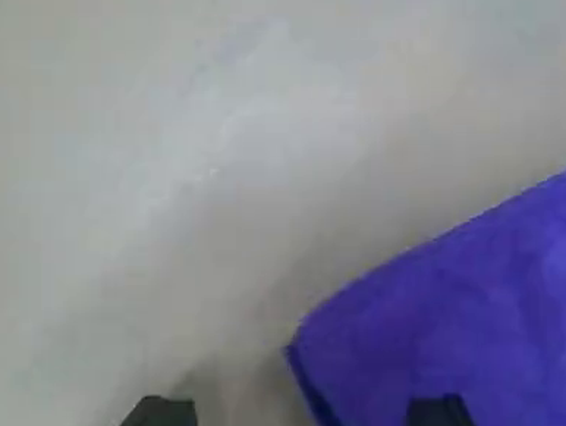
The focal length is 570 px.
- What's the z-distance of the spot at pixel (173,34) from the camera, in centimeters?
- Depth: 19.8 centimeters.
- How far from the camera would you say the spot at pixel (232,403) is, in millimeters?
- It's 195 millimeters away.
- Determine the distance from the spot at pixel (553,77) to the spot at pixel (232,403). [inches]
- Just about 6.5 inches.
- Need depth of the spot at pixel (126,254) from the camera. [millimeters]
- Roughly 196 millimeters from the viewpoint.
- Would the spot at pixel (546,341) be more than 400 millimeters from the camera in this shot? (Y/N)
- N
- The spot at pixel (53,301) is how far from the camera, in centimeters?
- That's 19.5 centimeters.
